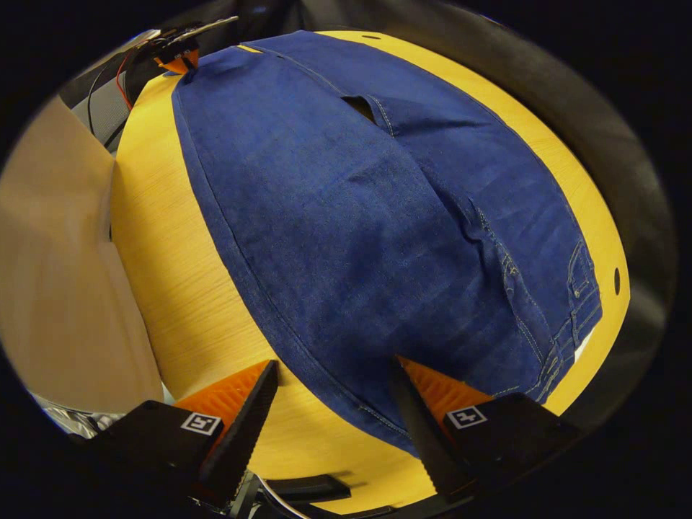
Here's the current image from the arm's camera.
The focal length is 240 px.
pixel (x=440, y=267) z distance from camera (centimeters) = 14.9
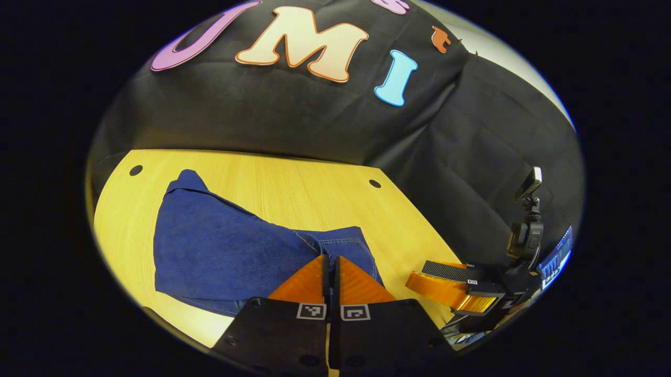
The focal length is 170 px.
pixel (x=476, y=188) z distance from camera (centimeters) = 62.2
